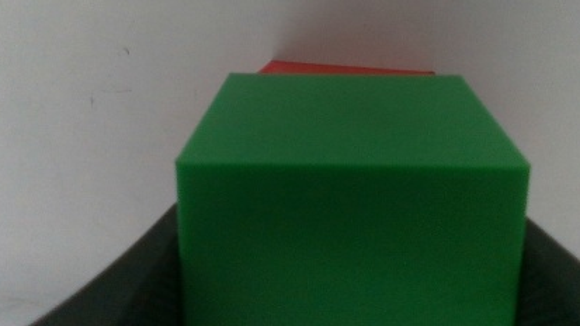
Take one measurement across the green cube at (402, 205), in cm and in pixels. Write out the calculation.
True size: about 5.4 cm
Edge pixels: (177, 205), (525, 205)
Apparent size = 525 - 177 = 348 px
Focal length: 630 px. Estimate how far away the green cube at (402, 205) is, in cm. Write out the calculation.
Depth = focal length * true size / apparent size = 630 * 5.4 / 348 = 9.8 cm
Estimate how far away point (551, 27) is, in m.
0.18
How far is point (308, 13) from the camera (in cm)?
18.7
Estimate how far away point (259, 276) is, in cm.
10.0
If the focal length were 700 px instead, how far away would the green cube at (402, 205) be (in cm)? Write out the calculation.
Depth = focal length * true size / apparent size = 700 * 5.4 / 348 = 10.9 cm
